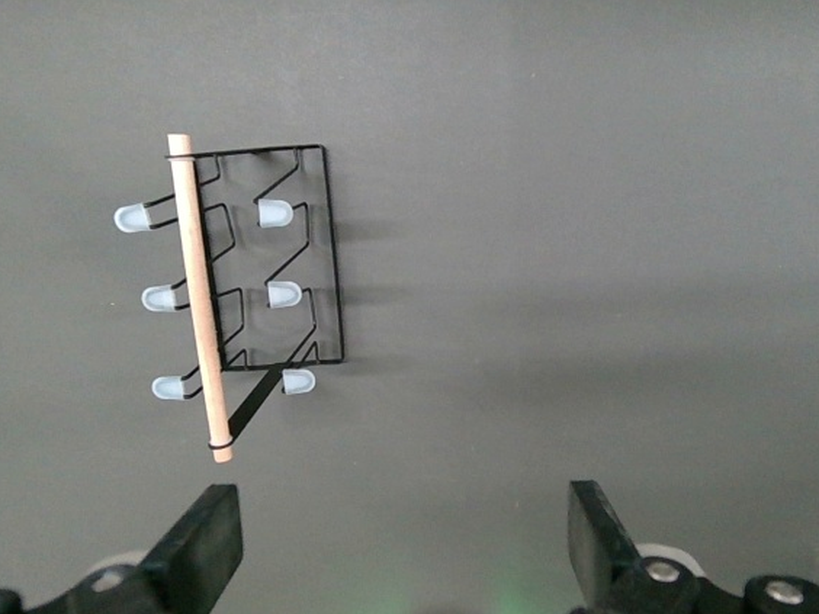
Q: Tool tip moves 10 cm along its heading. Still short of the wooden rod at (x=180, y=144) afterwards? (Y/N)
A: Y
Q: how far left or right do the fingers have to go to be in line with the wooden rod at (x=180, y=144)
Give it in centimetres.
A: Measured sideways from the fingers, the position of the wooden rod at (x=180, y=144) is 16.8 cm left.
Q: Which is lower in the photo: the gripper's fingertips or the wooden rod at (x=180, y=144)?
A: In the photo, the gripper's fingertips appear lower than the wooden rod at (x=180, y=144).
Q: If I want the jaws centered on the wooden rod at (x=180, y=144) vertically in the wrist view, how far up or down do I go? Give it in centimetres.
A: The end-effector-frame vertical offset from the gripper line to the wooden rod at (x=180, y=144) comes out to 15.3 cm up.
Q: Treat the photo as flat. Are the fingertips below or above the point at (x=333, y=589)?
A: In the photo, the fingertips are above the point at (x=333, y=589).
